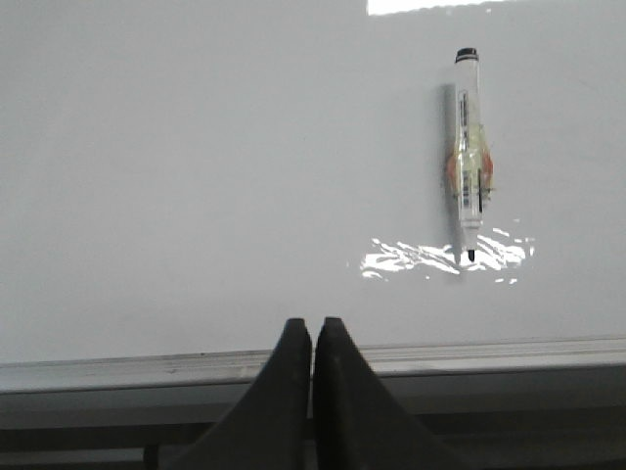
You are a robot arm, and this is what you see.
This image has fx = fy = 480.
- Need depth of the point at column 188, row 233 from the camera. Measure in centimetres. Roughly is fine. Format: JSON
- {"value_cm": 34}
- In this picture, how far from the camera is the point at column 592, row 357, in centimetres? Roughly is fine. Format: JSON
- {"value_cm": 31}
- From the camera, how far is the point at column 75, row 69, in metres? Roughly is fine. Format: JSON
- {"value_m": 0.36}
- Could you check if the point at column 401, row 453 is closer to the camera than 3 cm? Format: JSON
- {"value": false}
